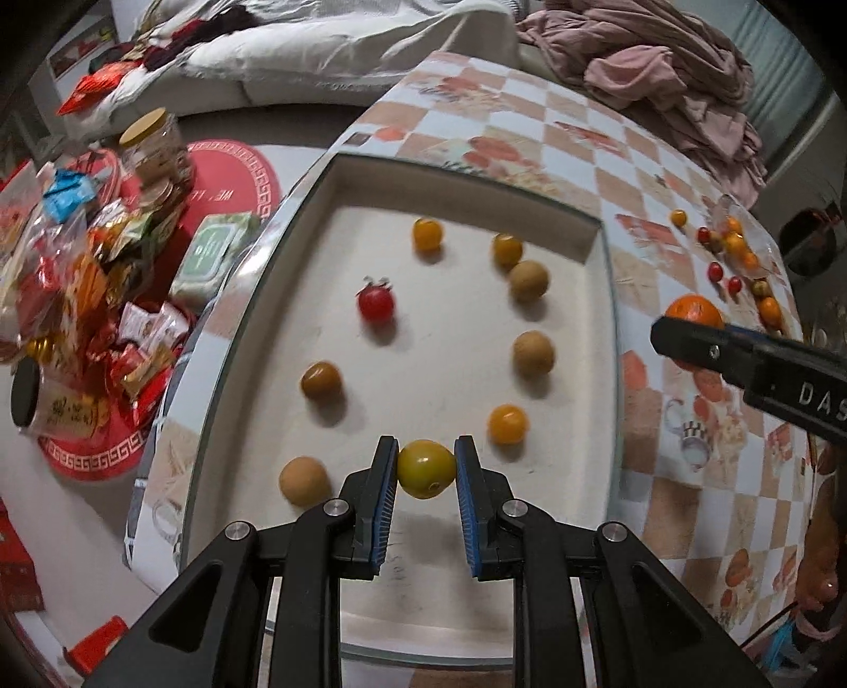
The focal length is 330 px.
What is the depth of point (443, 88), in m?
0.313
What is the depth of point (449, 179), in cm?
20.8
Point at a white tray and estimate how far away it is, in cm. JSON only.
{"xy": [338, 175], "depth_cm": 20.9}
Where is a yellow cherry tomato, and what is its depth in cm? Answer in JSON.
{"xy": [426, 470], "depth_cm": 10.8}
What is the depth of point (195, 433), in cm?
15.9
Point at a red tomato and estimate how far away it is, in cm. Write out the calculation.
Pixel: (376, 303)
Opposite edges: (374, 283), (377, 323)
Span in the image = √((377 − 374)² + (323 − 283)²) = 40 px
Real span ≈ 2.3 cm
Depth = focal length × real span / span in the image = 330 × 2.3 / 40 = 19.0 cm
